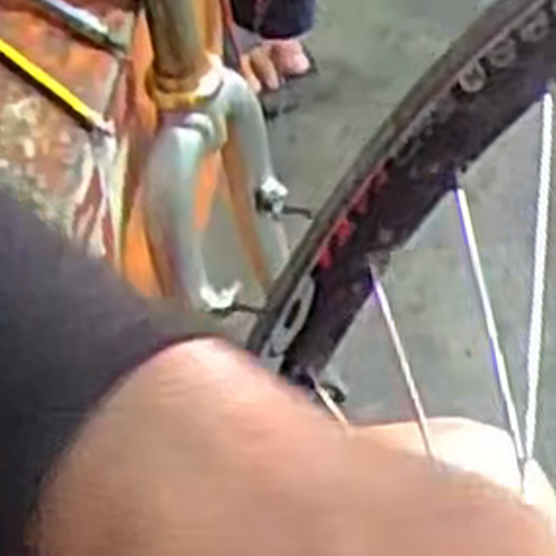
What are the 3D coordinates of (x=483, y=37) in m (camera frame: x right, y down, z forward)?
(0.055, -0.065, 0.387)

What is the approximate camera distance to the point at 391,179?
0.427 m

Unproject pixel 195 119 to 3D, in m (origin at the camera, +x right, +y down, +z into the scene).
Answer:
(-0.047, -0.091, 0.828)

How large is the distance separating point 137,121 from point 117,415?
58.2cm

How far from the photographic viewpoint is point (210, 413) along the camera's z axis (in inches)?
10.45

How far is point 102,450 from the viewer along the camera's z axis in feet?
0.862

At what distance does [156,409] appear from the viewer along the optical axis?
266 millimetres

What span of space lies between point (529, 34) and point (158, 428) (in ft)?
0.554

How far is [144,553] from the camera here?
247mm

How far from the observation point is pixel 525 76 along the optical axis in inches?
15.11

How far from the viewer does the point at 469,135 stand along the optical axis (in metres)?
0.407

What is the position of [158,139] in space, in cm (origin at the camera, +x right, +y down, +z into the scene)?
(-6.9, -8.1, 84.0)

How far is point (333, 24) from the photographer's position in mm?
1416

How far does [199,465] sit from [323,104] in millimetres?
1179

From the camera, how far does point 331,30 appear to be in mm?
1416
